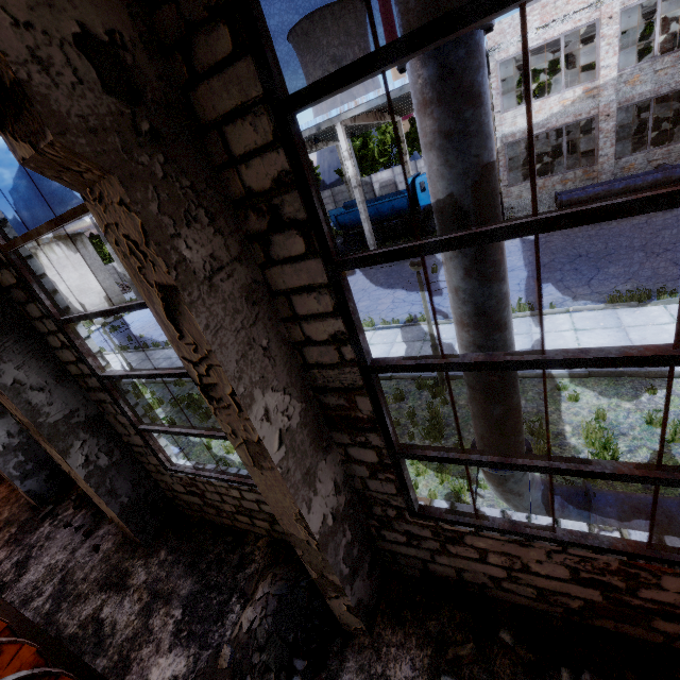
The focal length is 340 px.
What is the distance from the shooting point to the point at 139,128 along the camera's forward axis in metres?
2.04

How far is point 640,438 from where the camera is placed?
5812 mm

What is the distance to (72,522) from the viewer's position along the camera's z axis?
7.64 m

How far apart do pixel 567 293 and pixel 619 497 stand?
26.7ft

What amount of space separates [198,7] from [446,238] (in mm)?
2030

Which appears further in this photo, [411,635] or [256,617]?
[256,617]

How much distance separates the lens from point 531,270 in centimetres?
1295

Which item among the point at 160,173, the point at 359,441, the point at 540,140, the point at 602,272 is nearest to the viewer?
the point at 160,173

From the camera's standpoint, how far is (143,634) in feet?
16.9

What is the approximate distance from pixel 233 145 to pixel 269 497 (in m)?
3.00

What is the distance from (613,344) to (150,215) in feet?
31.8

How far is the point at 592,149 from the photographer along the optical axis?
23922 mm

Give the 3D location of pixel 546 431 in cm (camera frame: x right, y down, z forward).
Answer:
(395, 176, 650)

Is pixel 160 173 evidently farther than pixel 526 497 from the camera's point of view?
No

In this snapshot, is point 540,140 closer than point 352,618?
No

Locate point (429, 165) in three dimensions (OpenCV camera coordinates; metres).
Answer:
(0.78, -1.51, 2.94)

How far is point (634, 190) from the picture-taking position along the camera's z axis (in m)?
14.8

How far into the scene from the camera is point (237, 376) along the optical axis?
2.57 metres

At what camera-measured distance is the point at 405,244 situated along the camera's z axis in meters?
2.36

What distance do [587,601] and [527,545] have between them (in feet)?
3.02

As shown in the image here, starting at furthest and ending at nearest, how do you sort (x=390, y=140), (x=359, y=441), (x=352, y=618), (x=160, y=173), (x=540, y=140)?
(x=390, y=140)
(x=540, y=140)
(x=352, y=618)
(x=359, y=441)
(x=160, y=173)

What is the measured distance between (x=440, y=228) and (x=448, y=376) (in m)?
6.17

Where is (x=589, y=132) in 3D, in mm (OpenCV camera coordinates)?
(25145, -20963, 34312)
